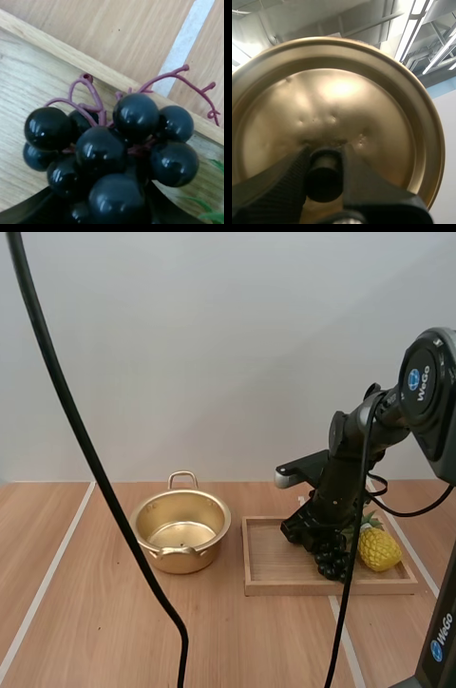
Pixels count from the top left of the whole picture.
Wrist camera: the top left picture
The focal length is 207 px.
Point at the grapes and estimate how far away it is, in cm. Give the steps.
Pixel: (110, 154)
Endpoints: (76, 158), (124, 144)
Apparent size = sqrt((124 - 76)^2 + (158 - 144)^2) = 50 px
Real size ≈ 1.9 cm
Distance = focal length * real size / apparent size = 207 * 1.9 / 50 = 7.9 cm
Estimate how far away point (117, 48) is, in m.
0.133
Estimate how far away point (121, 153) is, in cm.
7.9
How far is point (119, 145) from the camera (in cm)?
7.9
